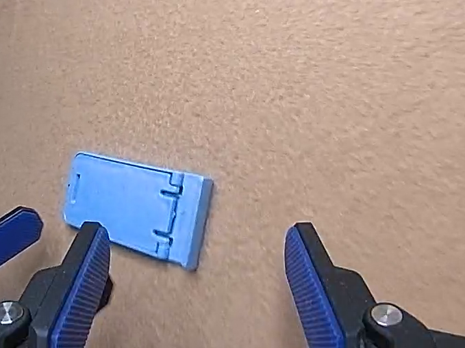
The stand width, in centimetres? Just the number.
Answer:
3.7
